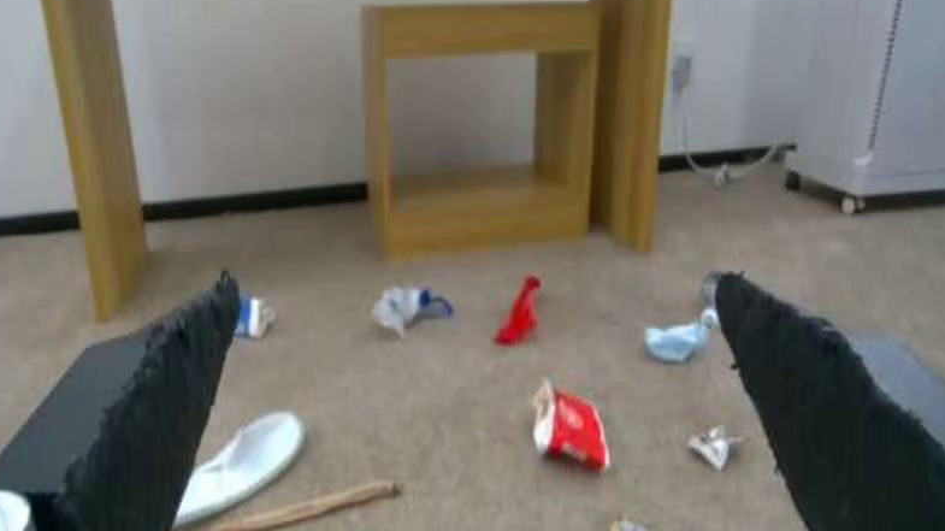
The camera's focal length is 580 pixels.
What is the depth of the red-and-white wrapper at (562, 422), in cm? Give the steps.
Physical size ≈ 10.7 cm
Edge pixels: (535, 414), (605, 435)
Apparent size = sqrt((605 - 535)^2 + (435 - 414)^2) = 73 px
Distance from the camera = focal length * physical size / apparent size = 580 * 10.7 / 73 = 85.0 cm
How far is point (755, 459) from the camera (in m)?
0.860
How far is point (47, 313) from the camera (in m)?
1.306
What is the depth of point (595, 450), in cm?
83.1
